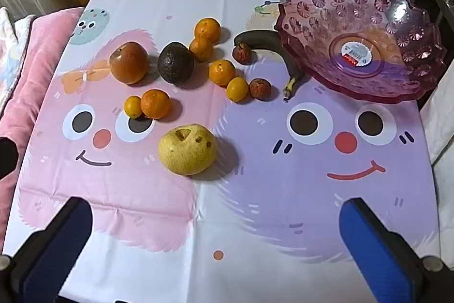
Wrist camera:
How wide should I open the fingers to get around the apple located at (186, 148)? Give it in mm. About 71 mm across.
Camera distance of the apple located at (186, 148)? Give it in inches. About 13.8 in.
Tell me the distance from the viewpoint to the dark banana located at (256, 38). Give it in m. Depth: 0.469 m.
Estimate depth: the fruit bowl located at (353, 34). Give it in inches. About 18.4 in.
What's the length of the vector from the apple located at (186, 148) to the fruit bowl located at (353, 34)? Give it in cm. About 35.0 cm apart.
